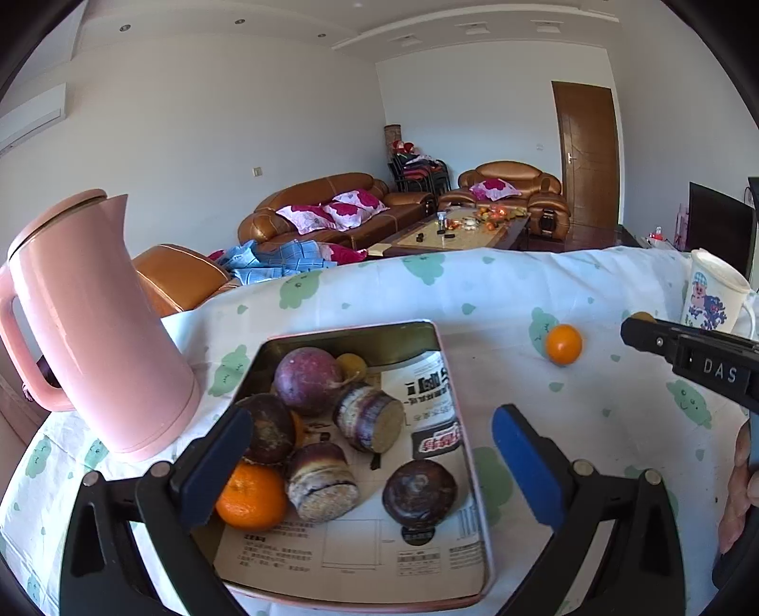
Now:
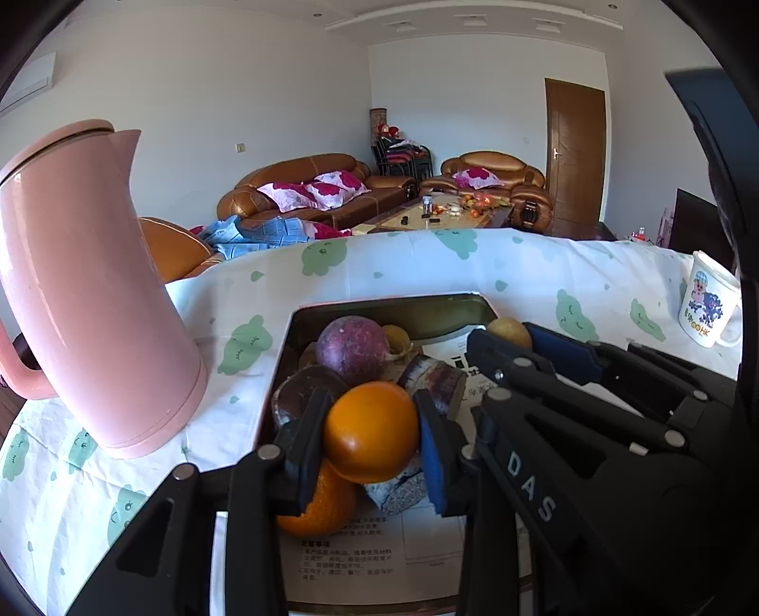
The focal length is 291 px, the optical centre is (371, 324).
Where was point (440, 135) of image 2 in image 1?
[457, 146]
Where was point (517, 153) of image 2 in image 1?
[532, 161]
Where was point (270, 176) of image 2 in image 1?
[288, 199]
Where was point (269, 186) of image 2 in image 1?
[288, 208]
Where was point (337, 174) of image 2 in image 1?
[355, 193]
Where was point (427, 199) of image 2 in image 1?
[442, 215]
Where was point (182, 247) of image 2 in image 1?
[201, 273]
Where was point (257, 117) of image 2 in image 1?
[272, 141]
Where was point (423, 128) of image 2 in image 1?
[438, 141]
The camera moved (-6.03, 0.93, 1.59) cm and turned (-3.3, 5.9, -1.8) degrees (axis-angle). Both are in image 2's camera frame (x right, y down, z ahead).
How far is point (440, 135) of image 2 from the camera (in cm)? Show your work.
Same point in image 1: (457, 146)
Lens distortion: too large to triangulate
Estimated depth: about 346.1 cm
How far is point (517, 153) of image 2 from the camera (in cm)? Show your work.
Same point in image 1: (532, 161)
Lens distortion: too large to triangulate
Estimated depth: about 312.9 cm
